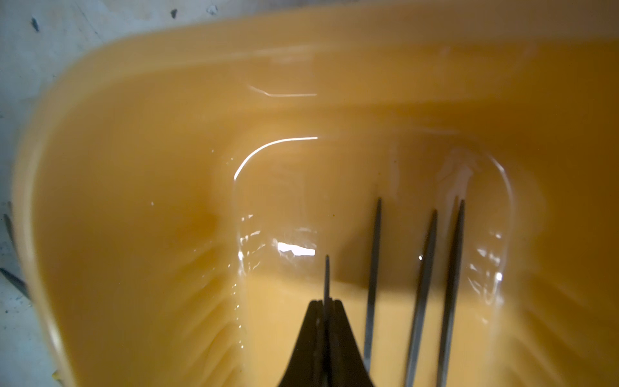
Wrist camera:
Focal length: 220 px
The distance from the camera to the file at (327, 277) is 10.9 centimeters.
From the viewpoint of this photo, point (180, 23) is 9.9 centimeters away.
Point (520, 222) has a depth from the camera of 9.0 centimeters.
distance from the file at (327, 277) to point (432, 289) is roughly 5.0 centimeters
